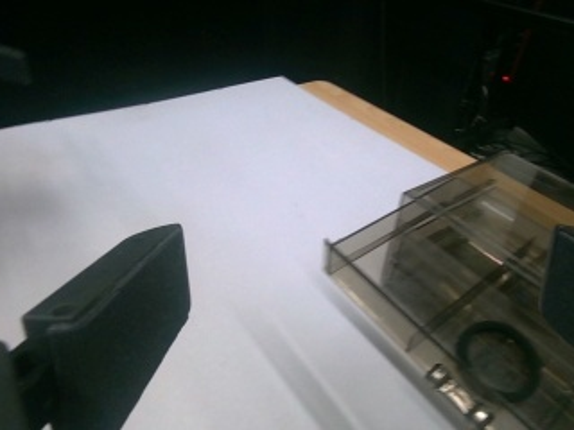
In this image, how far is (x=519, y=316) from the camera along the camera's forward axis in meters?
0.229

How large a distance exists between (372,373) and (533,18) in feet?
3.313

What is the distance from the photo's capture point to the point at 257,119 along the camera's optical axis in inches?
22.58

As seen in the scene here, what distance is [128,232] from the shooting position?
38.4cm

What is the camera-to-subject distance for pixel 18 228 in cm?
38.3

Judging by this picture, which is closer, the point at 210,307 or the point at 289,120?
the point at 210,307

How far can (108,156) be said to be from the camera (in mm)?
485

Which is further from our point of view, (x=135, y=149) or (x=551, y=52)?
(x=551, y=52)

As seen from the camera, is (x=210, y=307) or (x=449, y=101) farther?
(x=449, y=101)

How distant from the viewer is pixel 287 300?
0.322 meters

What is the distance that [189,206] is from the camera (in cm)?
41.5

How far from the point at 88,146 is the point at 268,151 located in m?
0.220

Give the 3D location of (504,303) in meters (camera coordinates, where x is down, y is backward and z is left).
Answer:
(0.056, -0.232, -0.137)

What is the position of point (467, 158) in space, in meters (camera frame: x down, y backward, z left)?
(-0.078, -0.516, -0.249)

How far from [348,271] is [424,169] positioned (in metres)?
0.292

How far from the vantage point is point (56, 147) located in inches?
19.53

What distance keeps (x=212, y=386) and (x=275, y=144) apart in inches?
13.01

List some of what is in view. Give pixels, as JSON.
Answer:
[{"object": "ring", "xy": [497, 350]}, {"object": "drawer", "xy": [443, 287]}]
